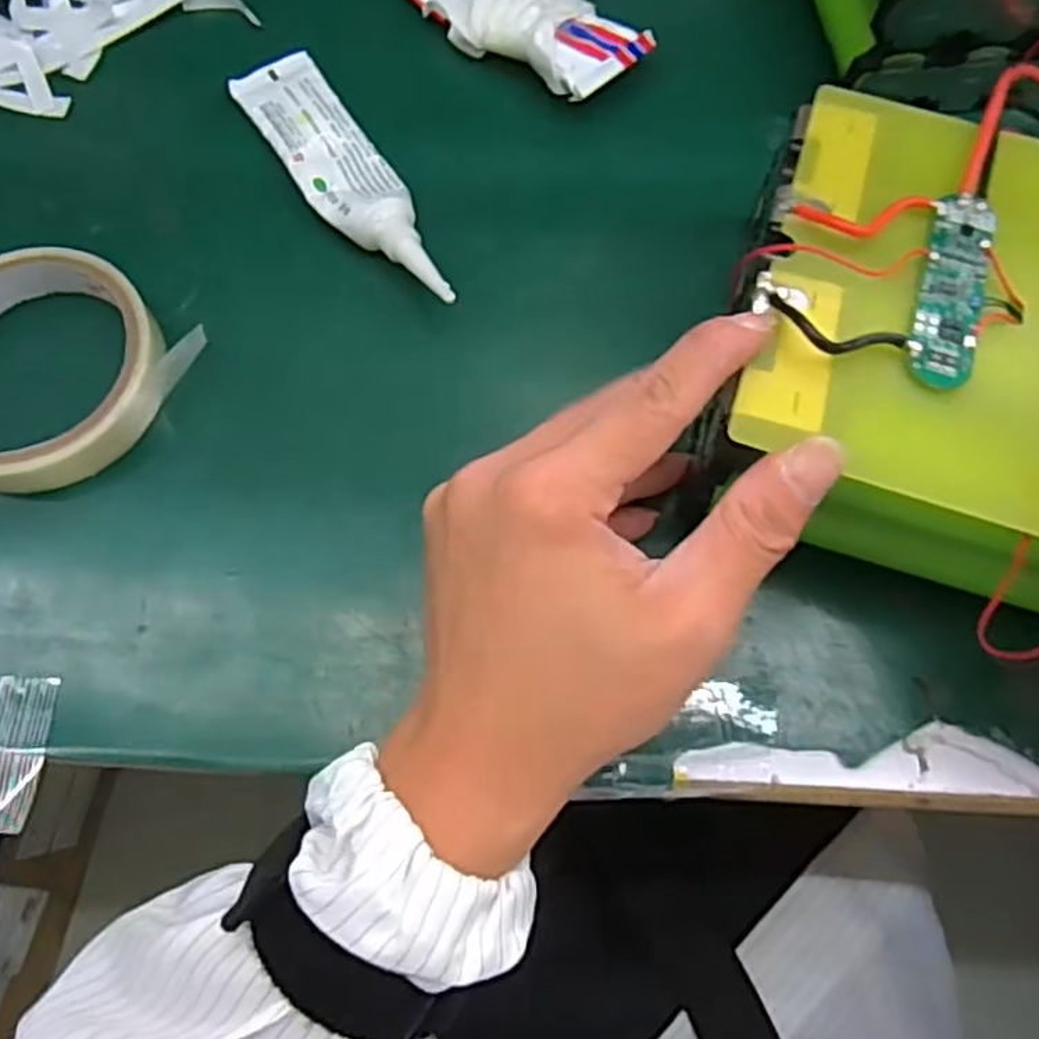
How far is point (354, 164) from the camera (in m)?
0.339
